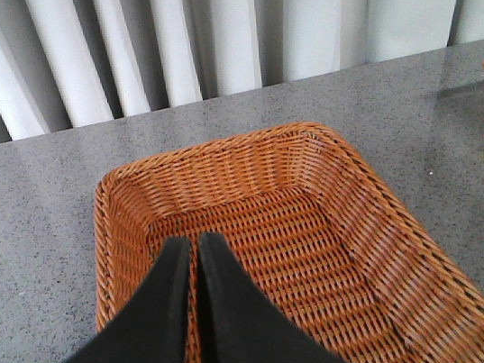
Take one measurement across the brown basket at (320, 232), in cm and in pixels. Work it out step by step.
Actual size ≈ 29.4 cm
Edges: (95, 205), (465, 275)
Apparent size = √((465 - 95)² + (275 - 205)²) = 377 px
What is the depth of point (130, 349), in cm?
6.6
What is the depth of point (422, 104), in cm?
58.4
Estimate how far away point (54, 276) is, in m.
0.430
